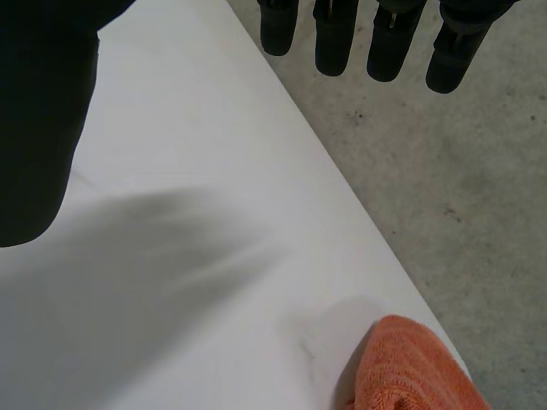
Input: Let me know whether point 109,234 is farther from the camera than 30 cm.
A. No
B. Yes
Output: A
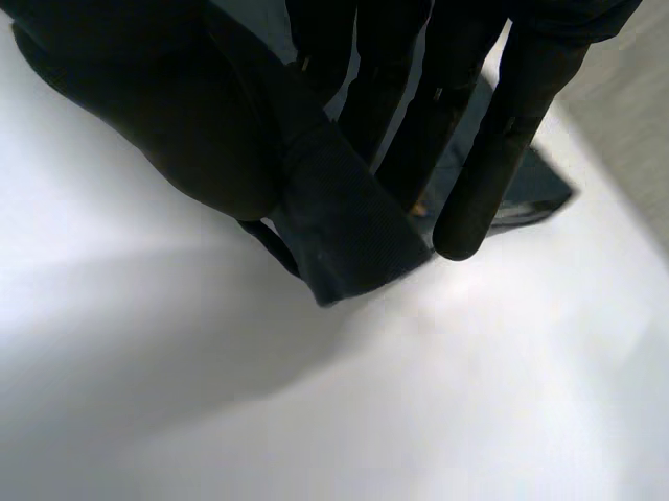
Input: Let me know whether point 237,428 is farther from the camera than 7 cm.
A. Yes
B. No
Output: A
